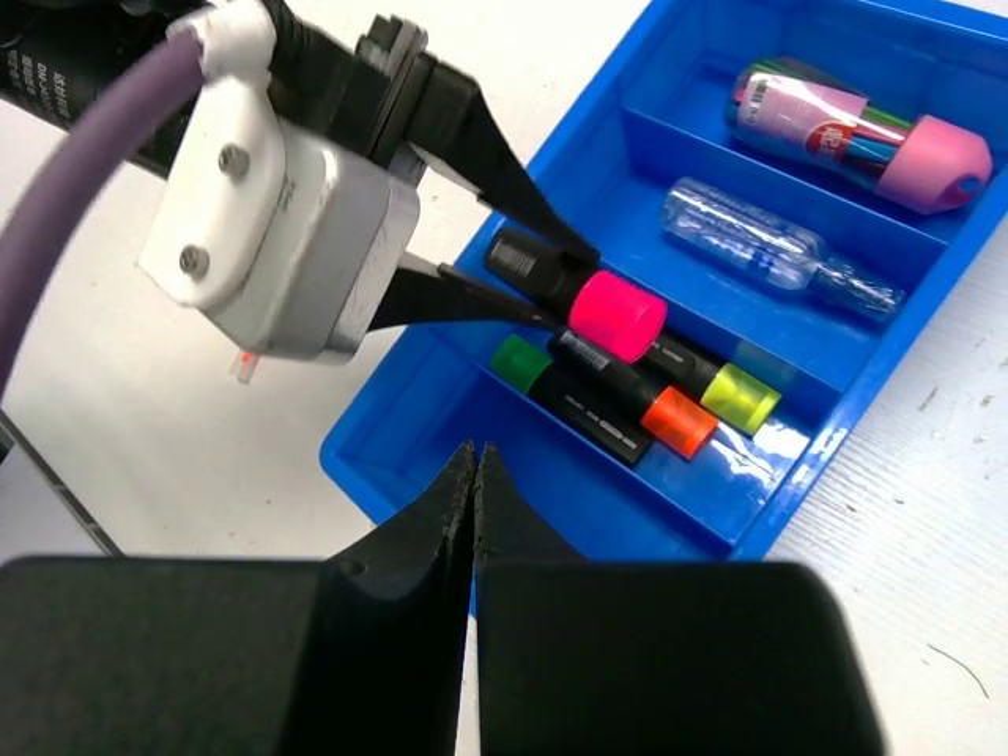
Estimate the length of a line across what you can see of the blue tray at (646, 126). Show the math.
True span ≈ 19.5 cm
Edges: (536, 157), (869, 402)
Span in the image = √((869 - 536)² + (402 - 157)²) = 413 px
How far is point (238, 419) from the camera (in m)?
0.446
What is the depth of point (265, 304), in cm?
11.1
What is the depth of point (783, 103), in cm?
32.7
